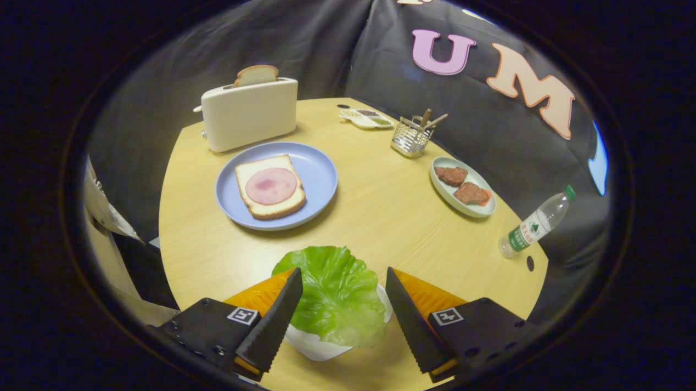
Is the spot at pixel (335,123) more distant from the camera than 34 cm? (Y/N)
Answer: Y
Does the blue plate at pixel (276,185) sit beyond the 15 cm mark from the camera? (Y/N)
Answer: Y
Checking: how far is the toaster at pixel (250,113) from my camera right now? Give it in cm. Number only.
Answer: 29.9
What depth would a depth sensor at the camera report for the spot at pixel (213,162)? Give it in cm. Number only.
Answer: 32.3
Say the depth of the spot at pixel (264,86). Give it in cm. Number only.
Answer: 27.0
